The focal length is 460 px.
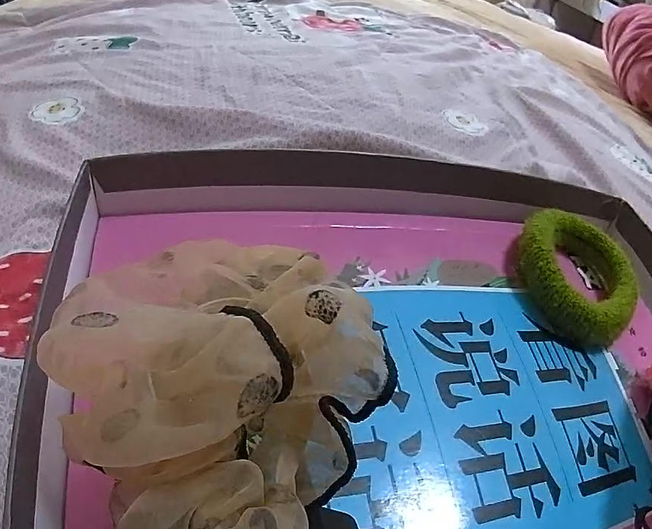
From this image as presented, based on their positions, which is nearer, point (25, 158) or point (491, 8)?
point (25, 158)

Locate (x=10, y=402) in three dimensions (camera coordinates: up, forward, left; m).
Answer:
(-0.042, 0.122, 0.103)

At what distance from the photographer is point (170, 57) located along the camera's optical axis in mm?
324

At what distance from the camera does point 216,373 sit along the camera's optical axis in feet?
0.261

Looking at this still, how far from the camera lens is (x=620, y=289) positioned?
20.2 centimetres

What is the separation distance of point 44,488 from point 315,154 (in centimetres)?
16.8

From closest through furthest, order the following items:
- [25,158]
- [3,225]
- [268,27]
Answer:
[3,225], [25,158], [268,27]

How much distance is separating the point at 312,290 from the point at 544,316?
146 mm

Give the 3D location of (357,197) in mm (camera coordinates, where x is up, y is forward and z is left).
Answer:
(31, 217, -15)

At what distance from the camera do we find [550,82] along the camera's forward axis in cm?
52.3

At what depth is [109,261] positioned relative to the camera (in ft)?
0.555

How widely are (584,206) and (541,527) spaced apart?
192 millimetres

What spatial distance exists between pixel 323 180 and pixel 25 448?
162 millimetres

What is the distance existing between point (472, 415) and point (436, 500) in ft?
0.118

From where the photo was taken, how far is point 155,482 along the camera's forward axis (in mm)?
75

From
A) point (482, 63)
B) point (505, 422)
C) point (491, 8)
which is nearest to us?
point (505, 422)

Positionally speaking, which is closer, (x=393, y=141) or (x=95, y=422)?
(x=95, y=422)

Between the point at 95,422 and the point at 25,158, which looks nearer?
the point at 95,422

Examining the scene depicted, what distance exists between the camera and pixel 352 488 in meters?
0.126

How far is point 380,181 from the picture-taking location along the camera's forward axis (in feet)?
0.711

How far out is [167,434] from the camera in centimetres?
7.6

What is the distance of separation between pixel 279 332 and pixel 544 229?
0.559 feet

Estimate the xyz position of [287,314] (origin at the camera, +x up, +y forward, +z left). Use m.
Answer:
(-0.010, 0.095, 0.008)
